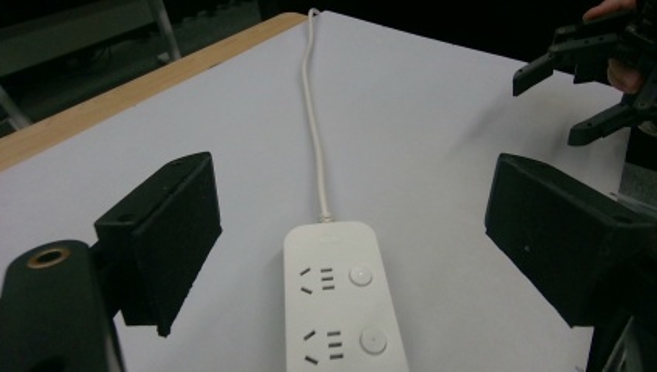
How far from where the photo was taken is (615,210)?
0.069m

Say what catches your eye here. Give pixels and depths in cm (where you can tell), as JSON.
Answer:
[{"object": "strip", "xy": [341, 309], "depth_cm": 20.9}, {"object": "cable", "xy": [312, 117]}]

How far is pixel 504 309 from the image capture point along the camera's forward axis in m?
0.238

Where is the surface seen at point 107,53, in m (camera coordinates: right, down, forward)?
(-1.338, -0.804, 2.018)

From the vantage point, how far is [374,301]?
0.213 metres

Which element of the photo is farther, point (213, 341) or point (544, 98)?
point (544, 98)

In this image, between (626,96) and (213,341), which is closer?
(213,341)

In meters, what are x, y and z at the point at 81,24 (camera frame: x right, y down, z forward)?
(-1.117, -0.733, 1.506)

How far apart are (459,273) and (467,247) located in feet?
0.090

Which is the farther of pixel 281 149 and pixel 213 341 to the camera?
pixel 281 149

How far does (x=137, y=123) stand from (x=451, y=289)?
0.389 m

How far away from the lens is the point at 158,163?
353 millimetres

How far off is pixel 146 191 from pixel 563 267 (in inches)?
3.85

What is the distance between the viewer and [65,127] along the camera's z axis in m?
0.412

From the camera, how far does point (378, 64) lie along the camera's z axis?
499mm

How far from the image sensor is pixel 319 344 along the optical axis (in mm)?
195

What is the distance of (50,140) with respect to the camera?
0.393 meters

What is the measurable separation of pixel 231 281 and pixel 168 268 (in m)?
0.193
